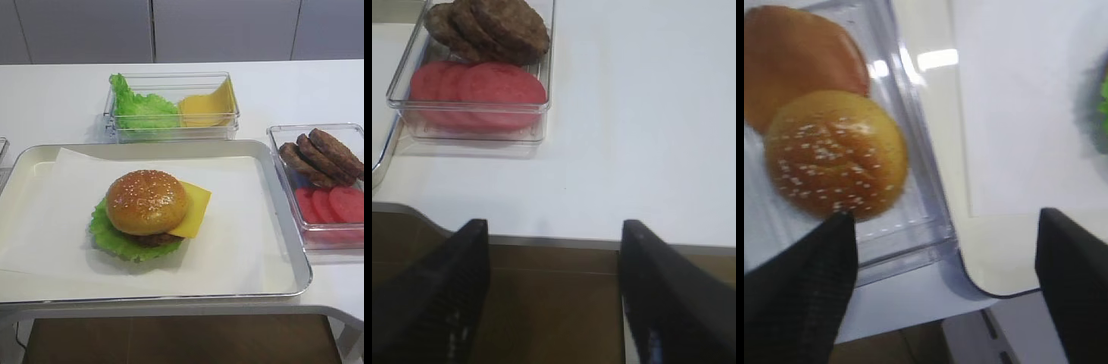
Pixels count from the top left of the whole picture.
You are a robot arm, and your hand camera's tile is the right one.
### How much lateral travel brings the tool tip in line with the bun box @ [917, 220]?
left 1.9 centimeters

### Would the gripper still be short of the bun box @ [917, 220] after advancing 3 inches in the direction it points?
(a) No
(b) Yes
(b) Yes

